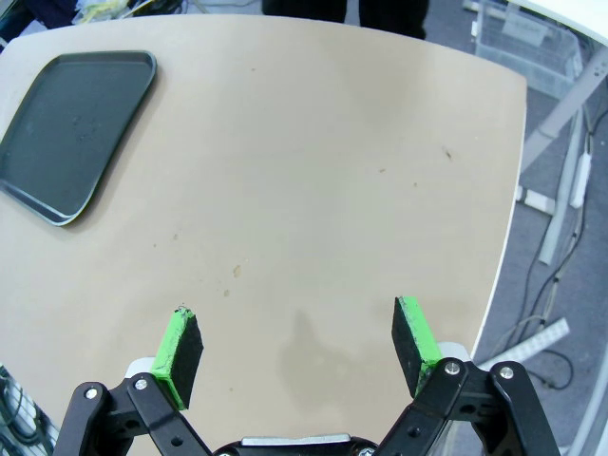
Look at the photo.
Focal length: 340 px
(1) From this vantage point, how far off is the tray @ 71,128? A rough figure will do.
Solution: 42 centimetres
(2) how far away is the spot at pixel 79,197 from the camera in this shot
A rough figure will do.
Solution: 38 centimetres
(3) I need to know which is nearer the camera, the spot at pixel 518,232 or the spot at pixel 447,110.
Solution: The spot at pixel 447,110
(4) Looking at this photo, is the spot at pixel 234,356 farther from the camera than the spot at pixel 270,123?
Solution: No
